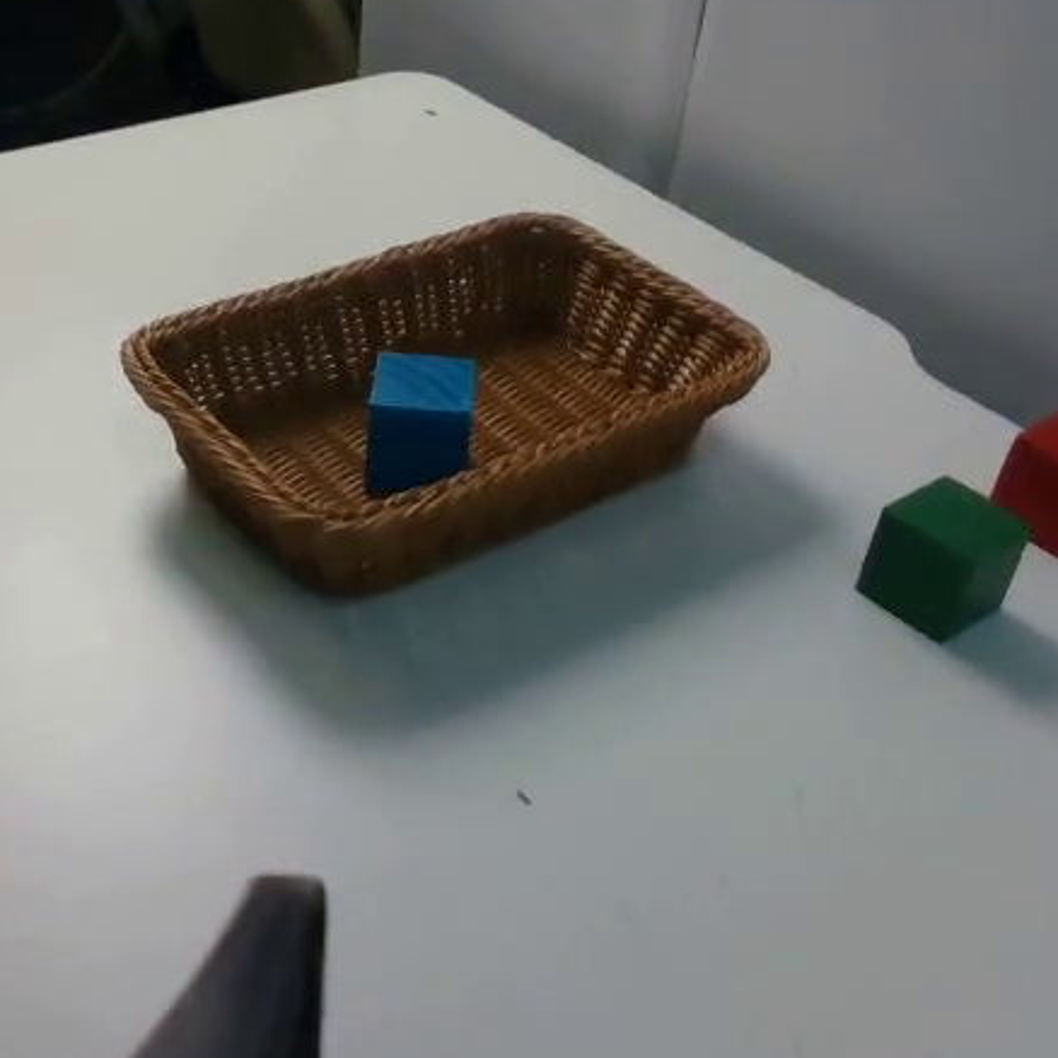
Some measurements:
the basket real-world length: 29.8 centimeters
3D dist the basket at pixel (312, 510) to the cube at pixel (423, 416): 9.8 centimeters
